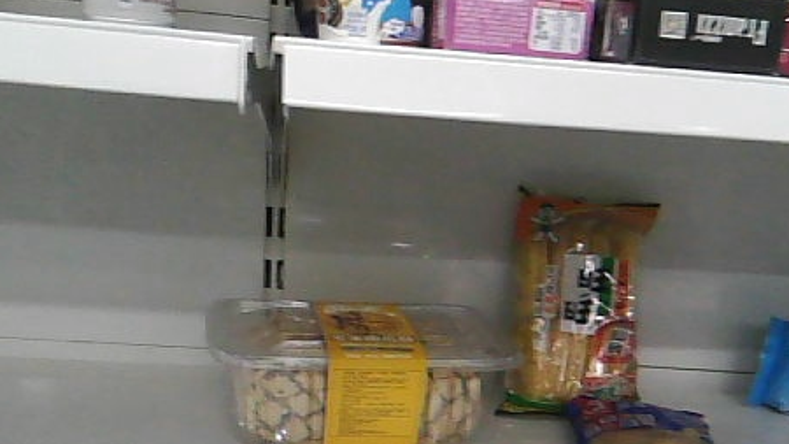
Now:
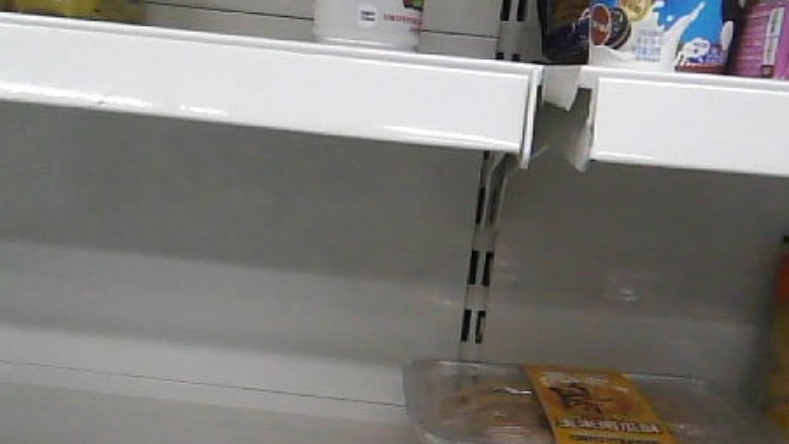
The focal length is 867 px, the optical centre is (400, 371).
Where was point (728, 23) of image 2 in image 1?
[417, 7]
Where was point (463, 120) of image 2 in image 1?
[193, 78]
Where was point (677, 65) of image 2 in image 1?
[381, 40]
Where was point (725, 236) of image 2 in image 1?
[475, 187]
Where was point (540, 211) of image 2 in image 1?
[321, 171]
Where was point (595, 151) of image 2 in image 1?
[286, 99]
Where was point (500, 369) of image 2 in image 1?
[295, 305]
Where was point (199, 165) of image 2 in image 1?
[6, 138]
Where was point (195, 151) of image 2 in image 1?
[2, 125]
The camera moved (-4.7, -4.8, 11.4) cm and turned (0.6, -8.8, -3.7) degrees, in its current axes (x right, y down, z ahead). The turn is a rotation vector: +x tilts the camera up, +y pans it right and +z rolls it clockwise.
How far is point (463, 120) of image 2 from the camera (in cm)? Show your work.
In image 1: (193, 78)
Lens distortion: small
Corrected for the turn = (193, 78) rotated by (-0.6, 8.8, 3.7) degrees = (349, 86)
Disparity in x = 349 − 463 = -114 px
Pixels from centre = 349 − 400 = -51 px
Depth = (focal length × move right − pixels from centre × move ahead) ÷ disparity = (867 × (-4.7) − (-51) × 11.4) ÷ (-114) = (-4074.9 − (-581.4)) ÷ (-114) = -3493.5 ÷ (-114) = 30.6 cm
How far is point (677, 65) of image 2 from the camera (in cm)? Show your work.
In image 1: (381, 40)
Lens distortion: small
Corrected for the turn = (381, 40) rotated by (-0.6, 8.8, 3.7) degrees = (536, 51)
Disparity in x = 536 − 677 = -141 px
Pixels from centre = 536 − 400 = 136 px
Depth = (focal length × move right − pixels from centre × move ahead) ÷ disparity = (867 × (-4.7) − 136 × 11.4) ÷ (-141) = (-4074.9 − 1550.4) ÷ (-141) = -5625.3 ÷ (-141) = 39.9 cm
